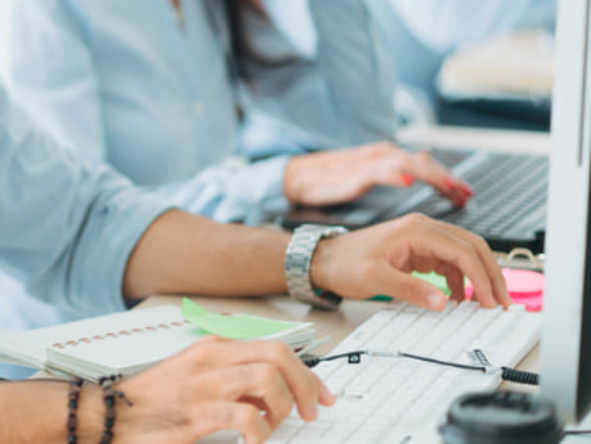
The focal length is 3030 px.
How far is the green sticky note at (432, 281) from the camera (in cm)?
223.5
